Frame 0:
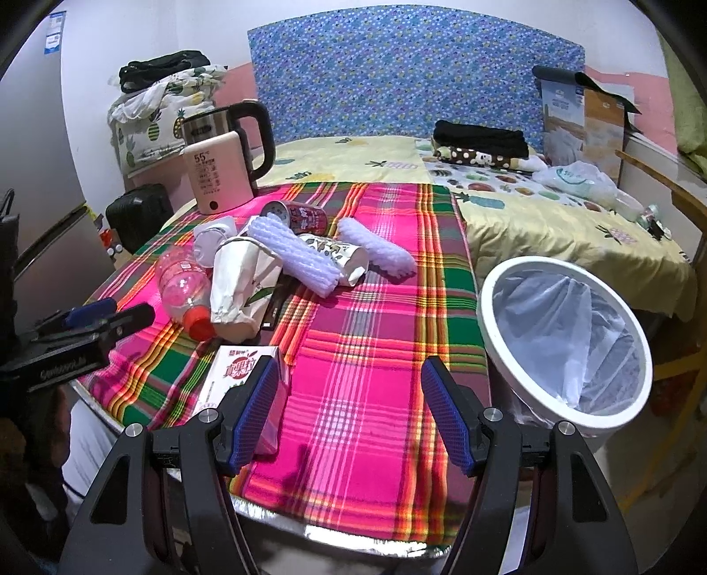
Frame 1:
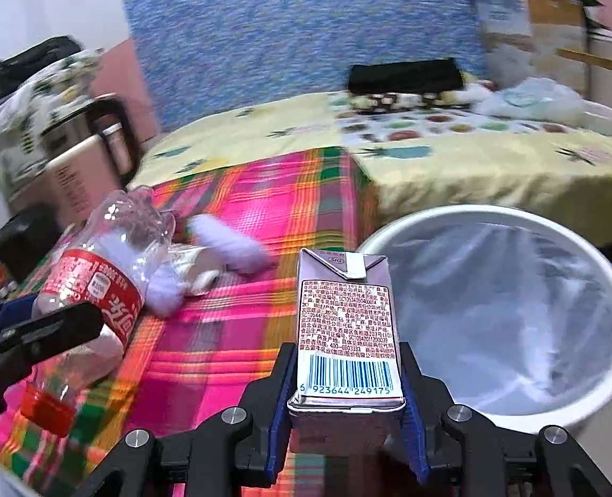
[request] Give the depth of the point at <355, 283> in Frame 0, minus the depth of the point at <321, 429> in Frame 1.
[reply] 0.198 meters
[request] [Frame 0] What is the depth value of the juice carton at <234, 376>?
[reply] 0.169 meters
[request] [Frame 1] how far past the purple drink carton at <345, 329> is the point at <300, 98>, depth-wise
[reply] 1.246 meters
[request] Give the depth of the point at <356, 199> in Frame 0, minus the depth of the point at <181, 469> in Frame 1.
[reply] 0.395 meters
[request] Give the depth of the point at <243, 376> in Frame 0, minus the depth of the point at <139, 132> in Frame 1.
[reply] -1.303 meters
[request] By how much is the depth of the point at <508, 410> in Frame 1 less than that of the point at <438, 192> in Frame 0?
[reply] 0.221 meters
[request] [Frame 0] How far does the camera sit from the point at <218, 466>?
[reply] 0.059 meters
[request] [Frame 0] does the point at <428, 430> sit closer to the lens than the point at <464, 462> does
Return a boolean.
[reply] false
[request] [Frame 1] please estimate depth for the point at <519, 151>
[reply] 0.608 meters
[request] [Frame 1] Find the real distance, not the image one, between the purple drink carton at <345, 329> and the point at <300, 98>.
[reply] 1.429 meters
